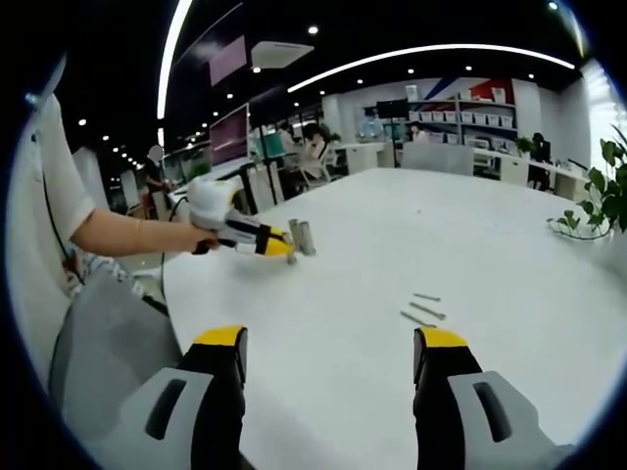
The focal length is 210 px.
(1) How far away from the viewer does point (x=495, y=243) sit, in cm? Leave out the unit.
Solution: 32.0
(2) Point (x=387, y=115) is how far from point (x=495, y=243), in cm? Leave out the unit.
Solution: 392.2
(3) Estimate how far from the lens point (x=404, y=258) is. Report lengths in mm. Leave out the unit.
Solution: 342
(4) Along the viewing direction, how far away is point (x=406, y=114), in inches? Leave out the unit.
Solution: 125.8
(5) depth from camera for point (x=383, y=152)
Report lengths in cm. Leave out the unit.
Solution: 368.6
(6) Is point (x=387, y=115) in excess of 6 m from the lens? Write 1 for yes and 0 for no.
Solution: 0
